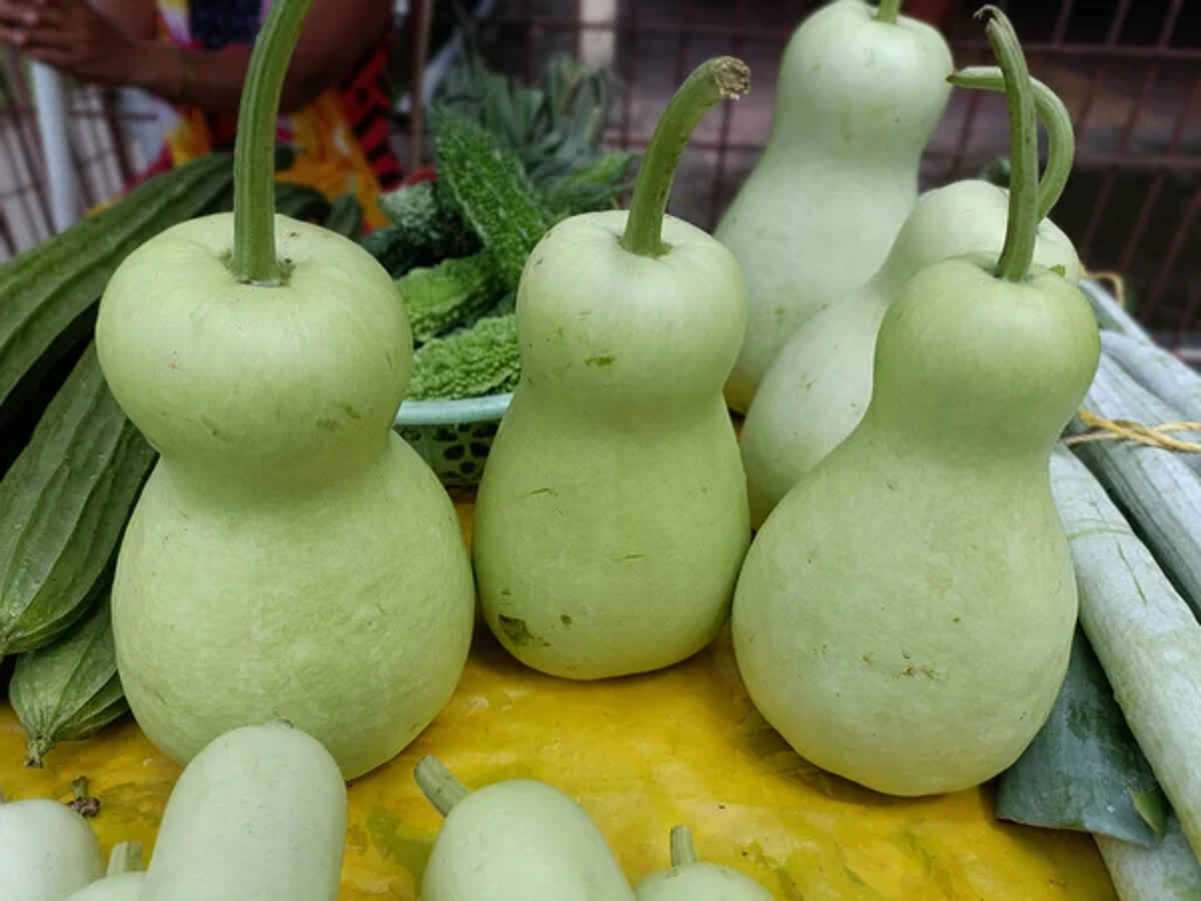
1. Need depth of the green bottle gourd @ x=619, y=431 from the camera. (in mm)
approx. 619 millimetres
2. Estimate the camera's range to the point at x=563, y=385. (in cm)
approx. 60.7 centimetres
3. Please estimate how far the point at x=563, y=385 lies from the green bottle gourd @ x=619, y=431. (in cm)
approx. 3.4 centimetres
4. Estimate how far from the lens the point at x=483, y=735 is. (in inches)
approx. 26.8 inches
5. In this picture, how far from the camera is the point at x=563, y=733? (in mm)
approx. 682 millimetres
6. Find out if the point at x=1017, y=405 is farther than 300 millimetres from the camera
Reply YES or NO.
YES
